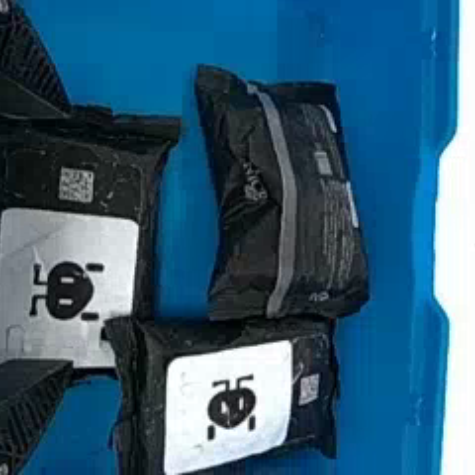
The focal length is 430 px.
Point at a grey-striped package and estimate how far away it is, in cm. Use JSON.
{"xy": [317, 198], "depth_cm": 21.6}
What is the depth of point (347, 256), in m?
0.218
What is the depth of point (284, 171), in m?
0.215
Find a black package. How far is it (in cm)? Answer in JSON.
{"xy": [149, 198], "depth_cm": 19.9}
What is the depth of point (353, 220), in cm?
22.2
